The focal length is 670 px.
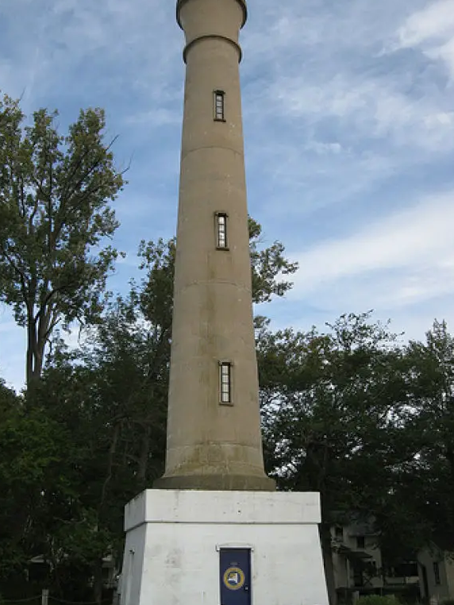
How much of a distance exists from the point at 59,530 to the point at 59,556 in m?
2.42

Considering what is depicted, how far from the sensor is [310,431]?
29091 millimetres

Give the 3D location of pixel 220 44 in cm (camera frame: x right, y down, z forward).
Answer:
(-20, -753, 1961)

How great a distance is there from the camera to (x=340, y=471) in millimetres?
29842

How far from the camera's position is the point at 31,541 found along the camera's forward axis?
25598 millimetres

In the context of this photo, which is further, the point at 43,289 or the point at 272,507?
the point at 43,289

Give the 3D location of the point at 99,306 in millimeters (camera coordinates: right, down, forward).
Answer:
(-5360, 151, 28129)

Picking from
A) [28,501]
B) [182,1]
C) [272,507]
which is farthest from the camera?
[28,501]

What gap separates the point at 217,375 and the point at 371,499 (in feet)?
51.2

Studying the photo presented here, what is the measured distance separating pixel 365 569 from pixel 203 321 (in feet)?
114

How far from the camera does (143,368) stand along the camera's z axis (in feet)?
95.1

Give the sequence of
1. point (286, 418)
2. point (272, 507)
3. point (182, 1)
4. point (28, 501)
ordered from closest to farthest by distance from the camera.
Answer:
point (272, 507)
point (182, 1)
point (28, 501)
point (286, 418)

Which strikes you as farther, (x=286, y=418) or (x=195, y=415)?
(x=286, y=418)

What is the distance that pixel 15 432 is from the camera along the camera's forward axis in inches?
875

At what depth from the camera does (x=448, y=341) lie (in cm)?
3504

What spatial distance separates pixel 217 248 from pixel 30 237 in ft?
37.4

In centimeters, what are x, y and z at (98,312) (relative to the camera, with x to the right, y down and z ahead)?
(-540, 42, 2814)

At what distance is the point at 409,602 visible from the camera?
29.1m

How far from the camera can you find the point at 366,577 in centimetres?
4501

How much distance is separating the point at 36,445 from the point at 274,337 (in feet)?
44.1

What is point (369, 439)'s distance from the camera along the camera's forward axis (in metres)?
29.3

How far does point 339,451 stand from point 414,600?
24.6 ft
